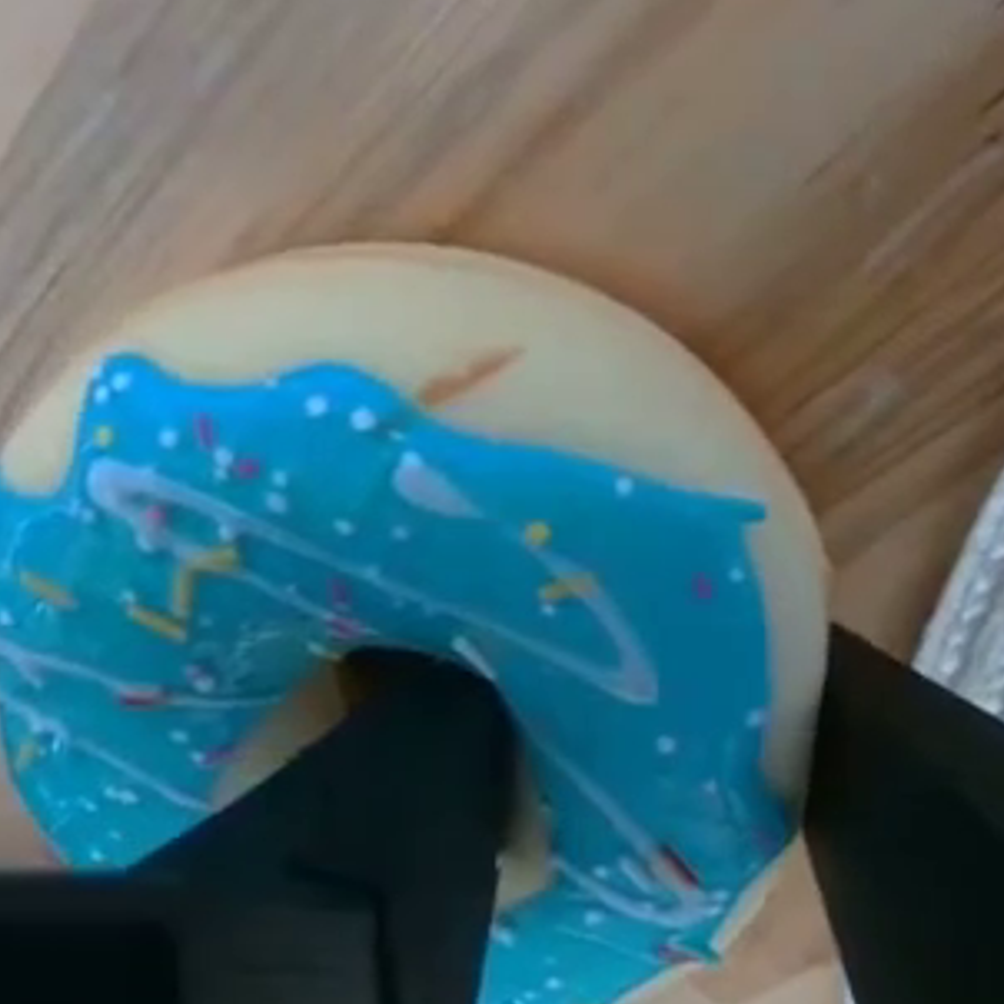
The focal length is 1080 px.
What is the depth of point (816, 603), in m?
0.088
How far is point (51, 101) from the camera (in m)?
0.098
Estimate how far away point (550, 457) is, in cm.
7.9
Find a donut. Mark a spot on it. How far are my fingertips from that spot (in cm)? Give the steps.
Where the fingertips would meet: at (660, 678), depth ~ 11.0 cm
Donut: at (387, 447), depth ~ 7.8 cm
Ahead = object depth - fingertip depth = 7.8 - 11.0 = -3.2 cm
Right of the fingertips ~ -2.3 cm
Down from the fingertips ~ -2.2 cm
Distance = sqrt(ahead**2 + right**2 + down**2) = sqrt((-3.2)**2 + (-2.3)**2 + (-2.2)**2) = 4.5 cm
